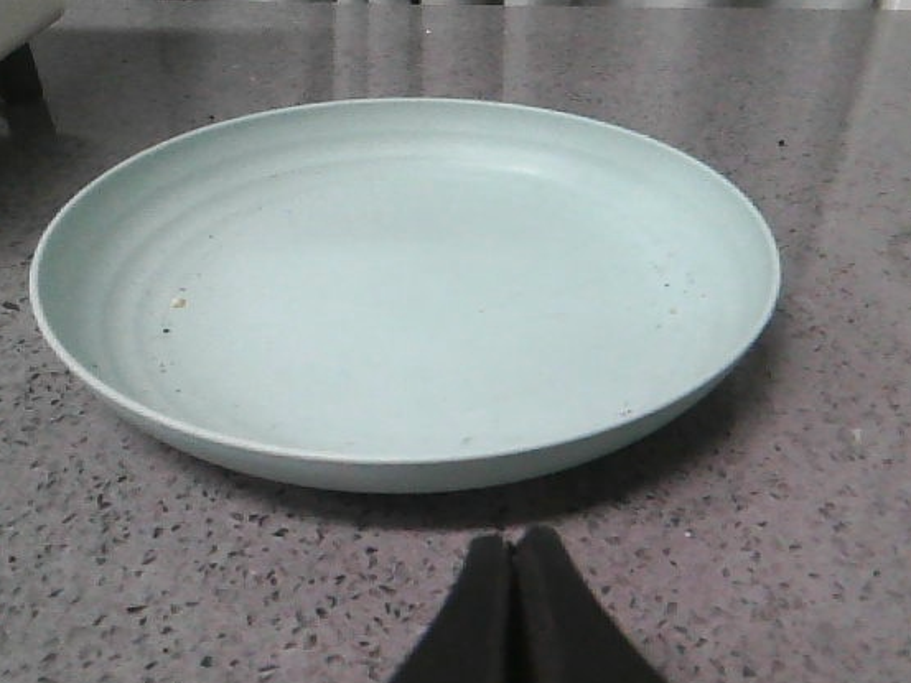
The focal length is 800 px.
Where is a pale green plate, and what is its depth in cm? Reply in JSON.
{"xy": [406, 285], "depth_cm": 25.2}
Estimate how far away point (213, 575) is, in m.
0.167
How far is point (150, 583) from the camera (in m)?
0.165
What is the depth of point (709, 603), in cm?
16.6
